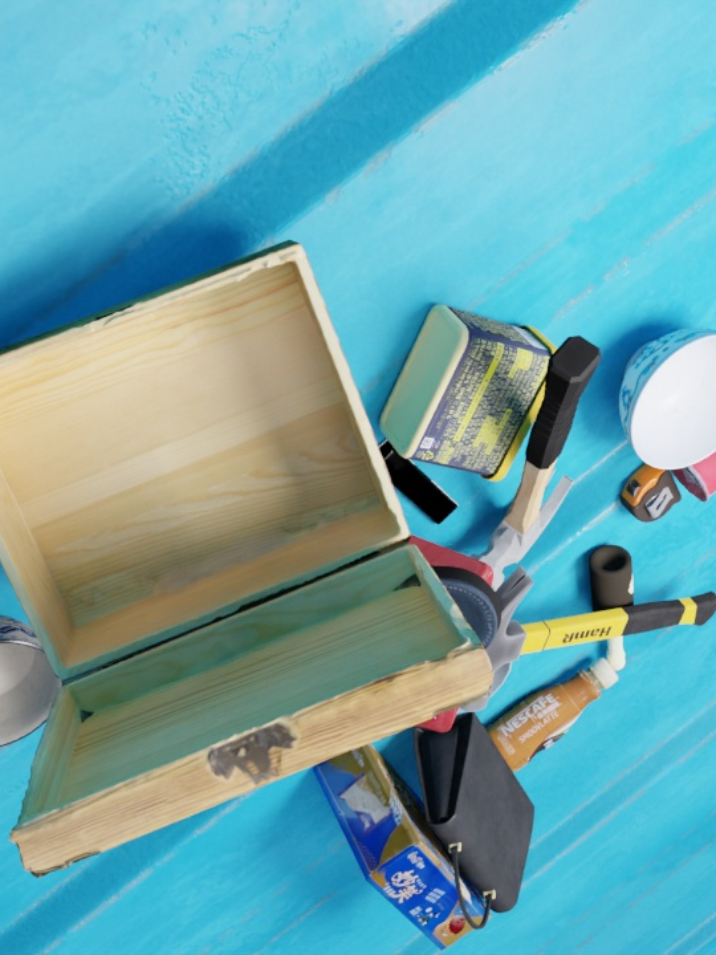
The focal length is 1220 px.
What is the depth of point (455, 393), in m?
1.02
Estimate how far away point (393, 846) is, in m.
1.28
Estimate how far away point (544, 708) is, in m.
1.35
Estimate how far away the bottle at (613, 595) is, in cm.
134.9
